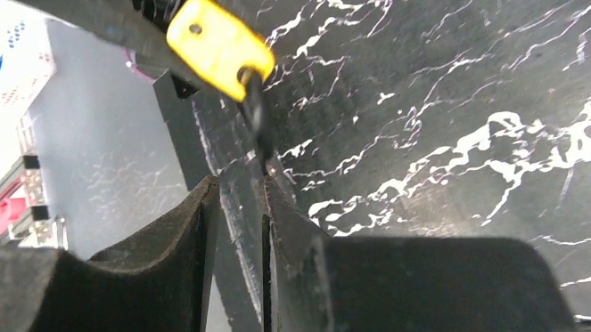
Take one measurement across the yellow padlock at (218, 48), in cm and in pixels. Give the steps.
True size ≈ 2.8 cm
Edge pixels: (197, 74), (242, 22)
Size in the image = √((242 - 197)² + (74 - 22)²) = 69 px
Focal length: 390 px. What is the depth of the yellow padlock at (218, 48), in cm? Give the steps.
Depth = focal length × true size / size in the image = 390 × 2.8 / 69 = 15.8 cm
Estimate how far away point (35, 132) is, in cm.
79.1
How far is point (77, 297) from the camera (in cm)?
4.4
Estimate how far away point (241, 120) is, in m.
0.467
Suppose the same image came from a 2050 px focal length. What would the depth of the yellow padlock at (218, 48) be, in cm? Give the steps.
Depth = focal length × true size / size in the image = 2050 × 2.8 / 69 = 83.2 cm
